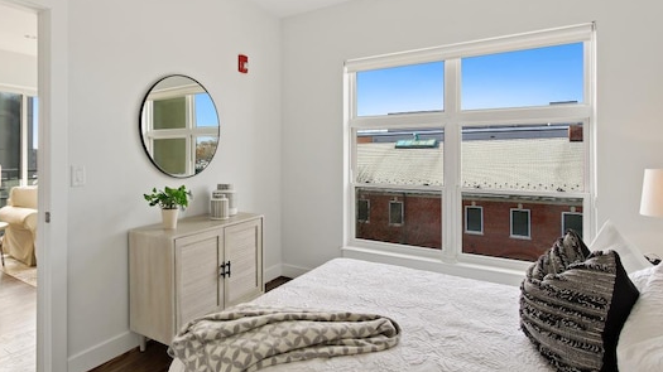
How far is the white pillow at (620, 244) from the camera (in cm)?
150.0
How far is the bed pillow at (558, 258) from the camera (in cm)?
138.4
